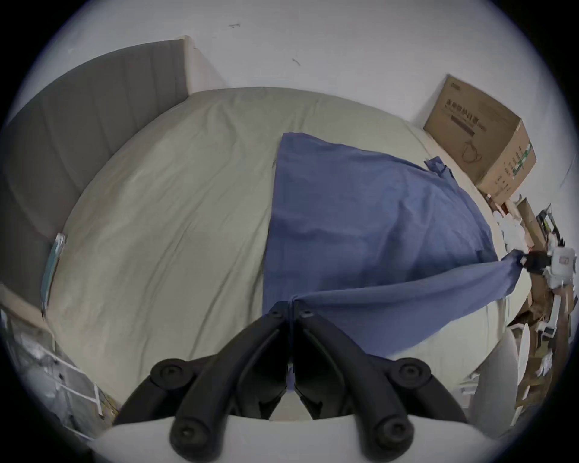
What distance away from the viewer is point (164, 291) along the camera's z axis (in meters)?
0.16

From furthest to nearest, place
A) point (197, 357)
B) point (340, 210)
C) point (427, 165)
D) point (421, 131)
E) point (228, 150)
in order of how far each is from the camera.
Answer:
point (421, 131) → point (427, 165) → point (228, 150) → point (340, 210) → point (197, 357)

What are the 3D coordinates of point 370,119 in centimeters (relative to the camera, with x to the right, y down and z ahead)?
(32.9, -46.0, 55.2)

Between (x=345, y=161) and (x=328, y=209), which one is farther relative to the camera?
(x=345, y=161)

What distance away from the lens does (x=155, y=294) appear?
151 millimetres

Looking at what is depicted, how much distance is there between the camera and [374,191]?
0.28 meters

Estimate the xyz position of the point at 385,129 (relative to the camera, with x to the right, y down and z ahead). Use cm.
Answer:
(37.2, -39.9, 51.9)

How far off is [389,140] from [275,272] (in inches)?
22.15

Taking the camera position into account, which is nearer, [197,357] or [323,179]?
[197,357]

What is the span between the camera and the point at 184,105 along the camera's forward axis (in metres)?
0.51

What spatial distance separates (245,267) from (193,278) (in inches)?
2.47

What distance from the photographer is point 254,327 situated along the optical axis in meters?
0.08

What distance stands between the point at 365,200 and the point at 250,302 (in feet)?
0.76

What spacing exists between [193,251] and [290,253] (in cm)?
11.8

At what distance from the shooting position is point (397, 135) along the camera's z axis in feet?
1.67

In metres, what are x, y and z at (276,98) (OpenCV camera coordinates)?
(-0.053, -0.546, 0.558)

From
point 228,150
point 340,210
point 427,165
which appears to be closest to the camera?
point 340,210

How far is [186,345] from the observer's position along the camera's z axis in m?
0.13

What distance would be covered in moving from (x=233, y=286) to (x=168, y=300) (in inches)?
3.18

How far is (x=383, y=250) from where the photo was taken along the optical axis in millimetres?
217

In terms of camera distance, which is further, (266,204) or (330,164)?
(330,164)

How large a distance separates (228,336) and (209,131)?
1.425 feet

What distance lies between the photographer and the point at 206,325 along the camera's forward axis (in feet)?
0.48
